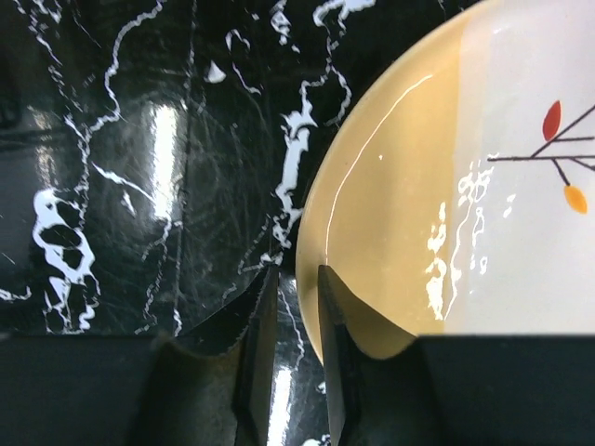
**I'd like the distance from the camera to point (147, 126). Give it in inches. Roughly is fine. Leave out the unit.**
6

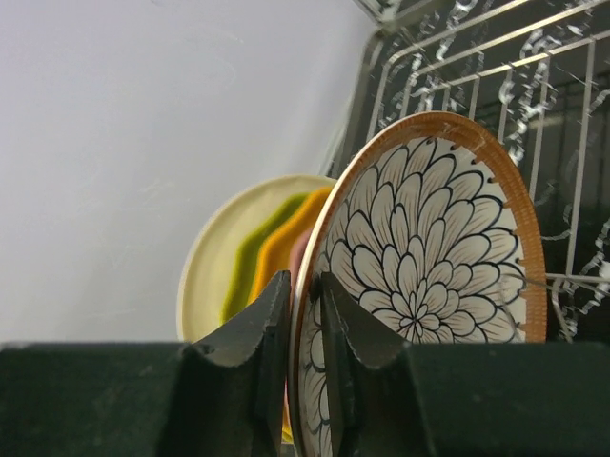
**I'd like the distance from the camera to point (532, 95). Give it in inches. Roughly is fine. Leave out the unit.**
13

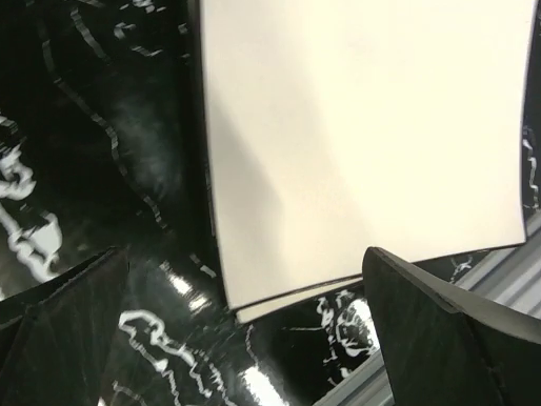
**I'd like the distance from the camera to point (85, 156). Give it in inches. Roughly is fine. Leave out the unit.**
8

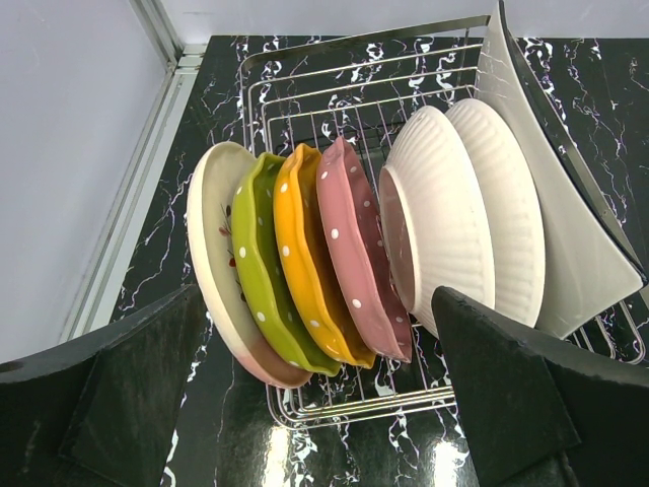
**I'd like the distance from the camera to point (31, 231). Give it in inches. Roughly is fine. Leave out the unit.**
17

